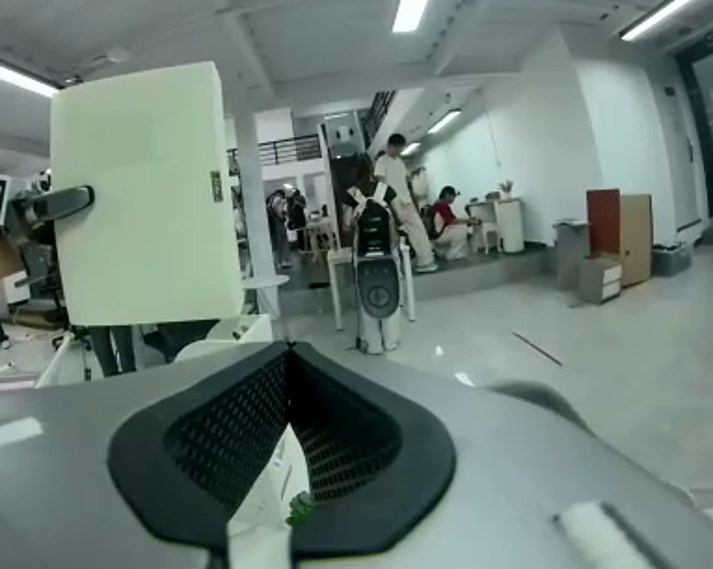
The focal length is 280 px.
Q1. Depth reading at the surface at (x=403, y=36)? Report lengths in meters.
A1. 2.15 meters

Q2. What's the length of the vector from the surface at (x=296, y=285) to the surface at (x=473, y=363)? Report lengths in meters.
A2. 2.25 meters

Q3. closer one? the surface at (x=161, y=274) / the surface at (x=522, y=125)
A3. the surface at (x=161, y=274)

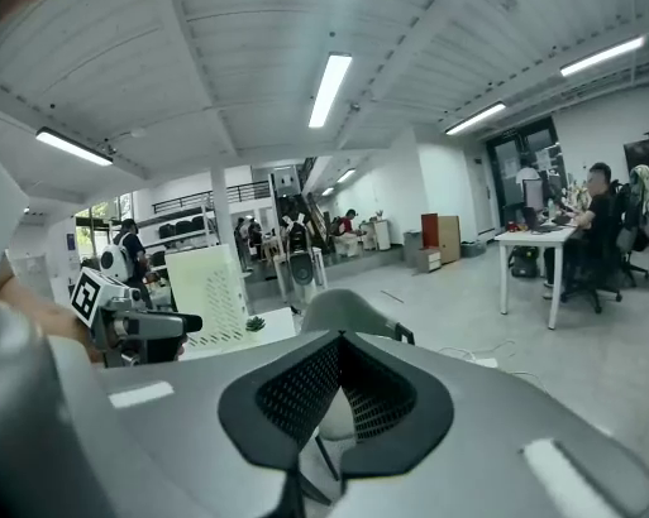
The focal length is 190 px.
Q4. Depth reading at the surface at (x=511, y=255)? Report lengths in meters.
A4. 1.99 meters

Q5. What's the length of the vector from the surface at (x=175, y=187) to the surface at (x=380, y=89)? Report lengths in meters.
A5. 8.19 meters

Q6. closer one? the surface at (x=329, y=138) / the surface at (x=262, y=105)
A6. the surface at (x=262, y=105)

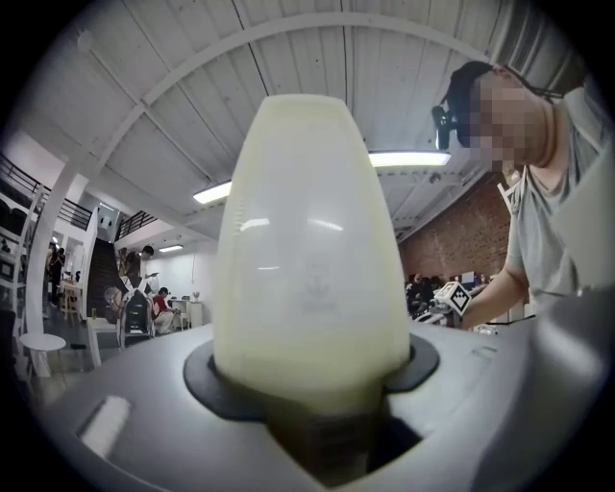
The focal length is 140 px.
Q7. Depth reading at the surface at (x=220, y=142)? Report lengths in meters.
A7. 1.32 meters

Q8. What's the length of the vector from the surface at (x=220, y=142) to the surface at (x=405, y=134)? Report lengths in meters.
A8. 2.25 meters

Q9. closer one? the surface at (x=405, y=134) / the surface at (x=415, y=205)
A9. the surface at (x=405, y=134)

